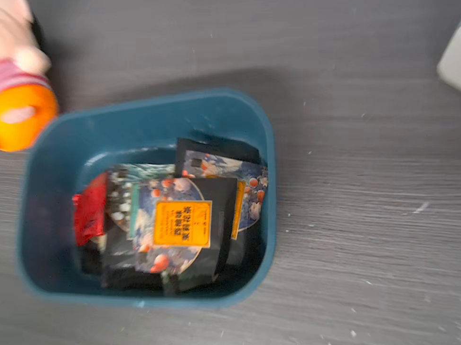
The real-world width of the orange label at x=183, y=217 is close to 5.0 centimeters.
